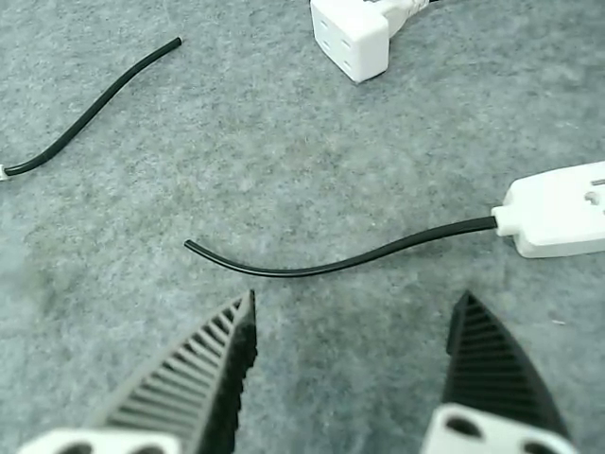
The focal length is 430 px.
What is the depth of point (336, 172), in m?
0.199
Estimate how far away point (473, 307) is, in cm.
10.5
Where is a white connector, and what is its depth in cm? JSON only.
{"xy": [558, 218], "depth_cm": 15.4}
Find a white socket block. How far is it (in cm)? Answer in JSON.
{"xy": [354, 39], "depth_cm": 20.1}
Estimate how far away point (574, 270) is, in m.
0.159
